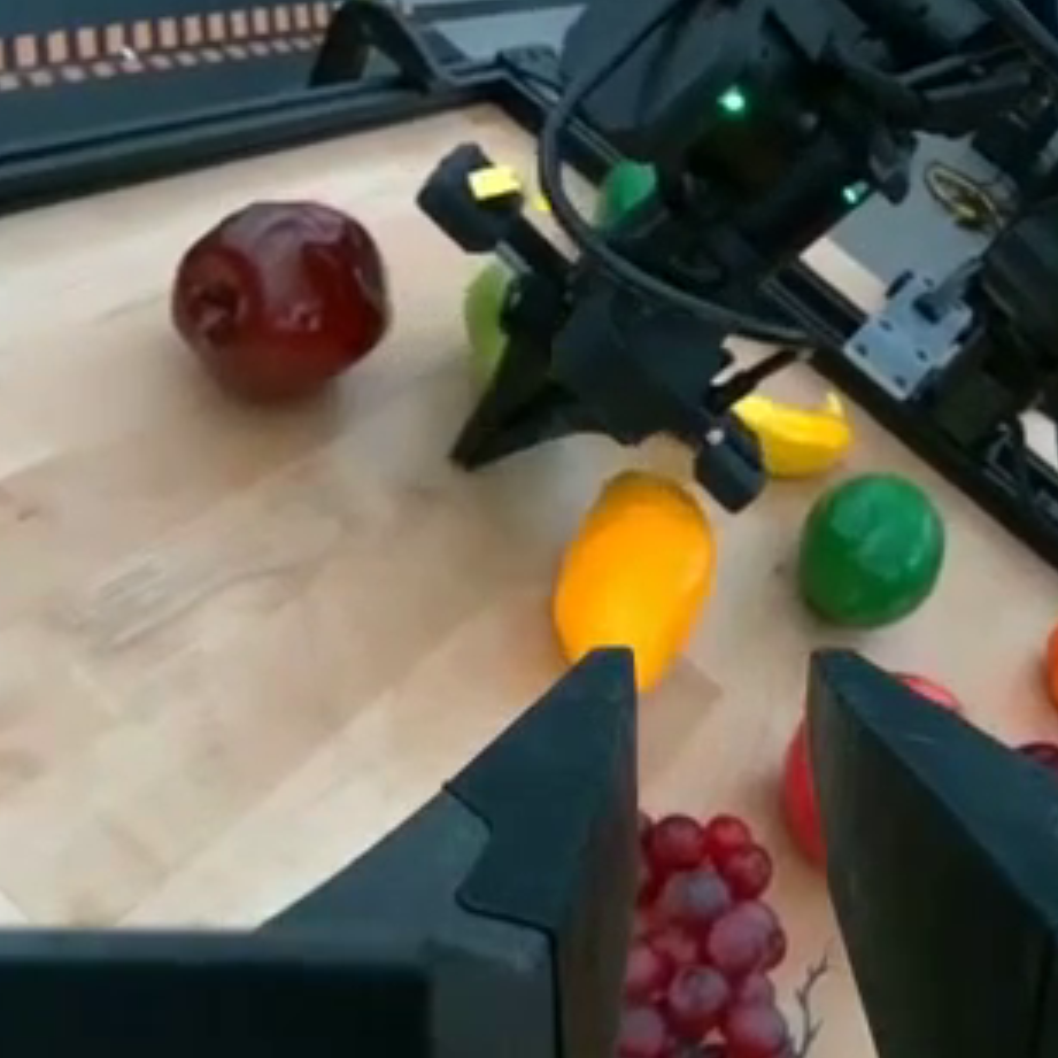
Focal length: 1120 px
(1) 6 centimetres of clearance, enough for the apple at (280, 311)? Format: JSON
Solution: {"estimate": false}
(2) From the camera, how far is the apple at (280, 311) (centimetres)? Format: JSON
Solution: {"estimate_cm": 41}
